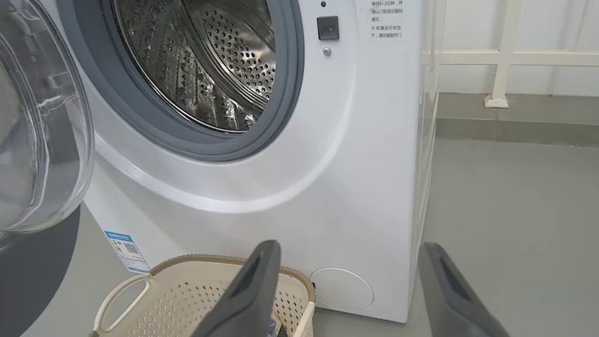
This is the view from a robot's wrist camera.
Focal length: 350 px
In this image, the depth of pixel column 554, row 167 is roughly 86 cm.
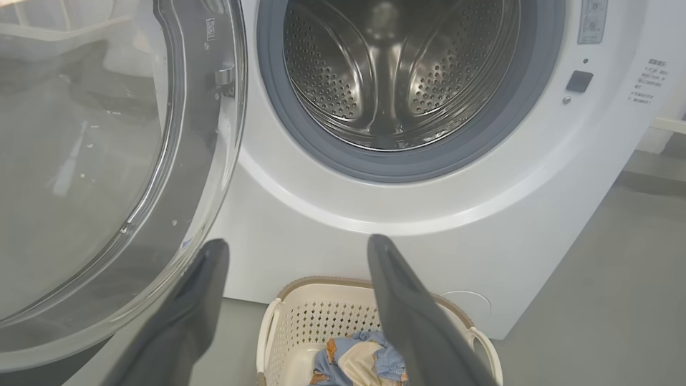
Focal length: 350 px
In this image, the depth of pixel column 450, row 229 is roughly 50 cm.
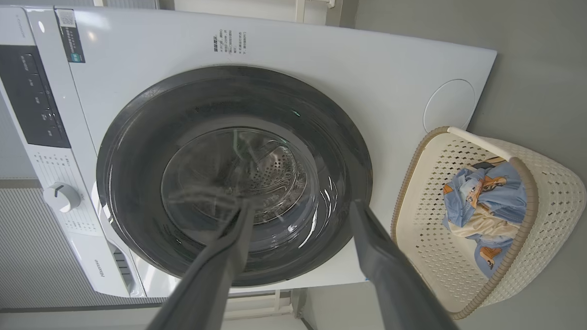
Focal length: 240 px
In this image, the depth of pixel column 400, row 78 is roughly 40 cm.
